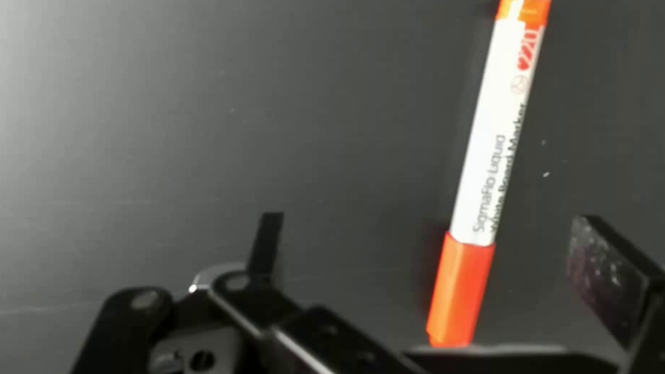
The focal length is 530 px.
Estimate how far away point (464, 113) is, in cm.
20.2
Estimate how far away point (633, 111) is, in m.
0.201
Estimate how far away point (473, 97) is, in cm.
20.0
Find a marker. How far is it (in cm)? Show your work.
Pixel: (468, 249)
Edges: (464, 164), (509, 174)
Apparent size = √((509 − 464)² + (174 − 164)²) = 46 px
Physical size ≈ 1.7 cm
Depth = focal length × physical size / apparent size = 530 × 1.7 / 46 = 19.6 cm
